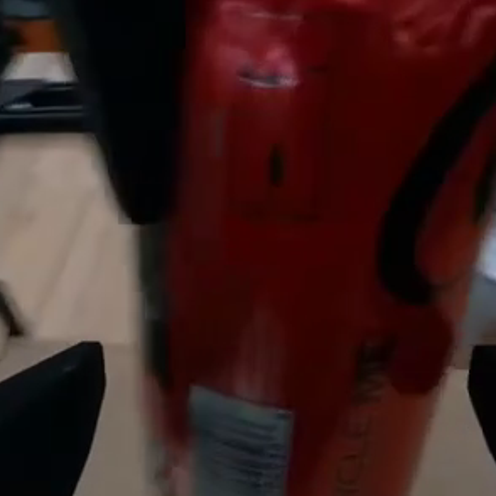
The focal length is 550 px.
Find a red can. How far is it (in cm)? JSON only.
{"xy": [353, 103], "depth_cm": 7.0}
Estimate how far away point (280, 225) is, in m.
0.079
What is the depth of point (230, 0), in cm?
6.8
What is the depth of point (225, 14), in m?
0.068
